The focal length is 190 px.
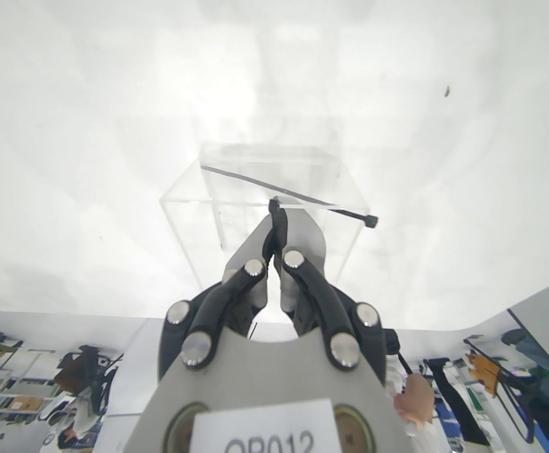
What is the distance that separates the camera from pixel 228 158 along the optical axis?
0.370ft

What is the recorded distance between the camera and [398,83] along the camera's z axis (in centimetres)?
8.5

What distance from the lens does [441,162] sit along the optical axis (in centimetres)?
10.8

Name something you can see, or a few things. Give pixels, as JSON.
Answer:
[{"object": "black zip tie", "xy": [257, 182]}, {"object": "clear box", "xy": [189, 223]}]

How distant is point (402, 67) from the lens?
0.081 metres

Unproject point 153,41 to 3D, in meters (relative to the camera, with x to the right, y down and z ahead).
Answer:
(-0.056, -0.071, 0.079)

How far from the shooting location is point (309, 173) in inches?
4.62

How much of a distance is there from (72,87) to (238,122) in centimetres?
7.9

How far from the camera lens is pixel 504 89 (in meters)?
0.085

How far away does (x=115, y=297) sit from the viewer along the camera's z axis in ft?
0.815

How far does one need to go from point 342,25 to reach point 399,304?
264 millimetres

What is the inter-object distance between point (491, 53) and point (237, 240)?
0.177 m

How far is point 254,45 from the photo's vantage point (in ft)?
0.258

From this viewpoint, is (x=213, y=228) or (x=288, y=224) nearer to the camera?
(x=288, y=224)

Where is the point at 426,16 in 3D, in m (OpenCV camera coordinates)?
(0.052, -0.073, 0.071)

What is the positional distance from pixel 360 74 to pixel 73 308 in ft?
1.461

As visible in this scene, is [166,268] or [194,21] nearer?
[194,21]

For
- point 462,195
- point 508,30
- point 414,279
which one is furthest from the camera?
point 414,279
